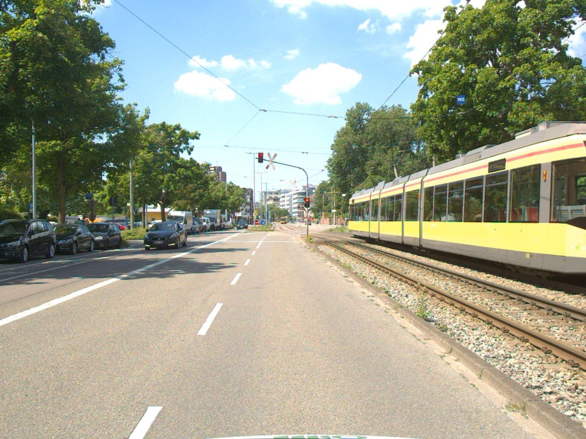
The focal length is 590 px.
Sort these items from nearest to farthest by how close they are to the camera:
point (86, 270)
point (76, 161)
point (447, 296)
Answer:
point (447, 296)
point (86, 270)
point (76, 161)

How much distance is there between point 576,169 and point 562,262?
4.79 m

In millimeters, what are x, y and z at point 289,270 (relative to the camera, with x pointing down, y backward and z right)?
(1452, -17825, -110)

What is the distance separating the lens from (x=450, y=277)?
16069 mm

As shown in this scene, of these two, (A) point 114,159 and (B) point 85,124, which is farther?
(A) point 114,159

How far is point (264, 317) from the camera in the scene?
9265 millimetres

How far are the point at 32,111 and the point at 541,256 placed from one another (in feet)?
71.8

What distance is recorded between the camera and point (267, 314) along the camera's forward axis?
9356mm

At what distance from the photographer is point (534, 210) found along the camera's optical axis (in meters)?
13.5

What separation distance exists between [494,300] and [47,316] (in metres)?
8.18

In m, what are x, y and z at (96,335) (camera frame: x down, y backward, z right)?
(1.44, -7.70, -2.56)

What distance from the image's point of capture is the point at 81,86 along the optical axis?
2731cm

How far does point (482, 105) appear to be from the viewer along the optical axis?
3821 centimetres

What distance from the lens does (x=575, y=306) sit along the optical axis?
422 inches

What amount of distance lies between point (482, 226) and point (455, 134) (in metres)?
20.4

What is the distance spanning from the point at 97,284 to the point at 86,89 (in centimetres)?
1604

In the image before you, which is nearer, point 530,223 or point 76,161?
point 530,223

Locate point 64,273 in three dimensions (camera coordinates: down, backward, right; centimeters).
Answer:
(152, -1747, -677)

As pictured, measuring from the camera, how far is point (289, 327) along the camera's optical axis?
27.0ft

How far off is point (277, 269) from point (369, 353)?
36.9ft

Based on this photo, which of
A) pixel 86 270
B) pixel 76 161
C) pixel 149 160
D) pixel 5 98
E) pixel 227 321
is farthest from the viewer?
pixel 149 160

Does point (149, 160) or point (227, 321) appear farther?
point (149, 160)

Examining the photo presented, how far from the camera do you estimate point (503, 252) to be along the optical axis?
15191 mm
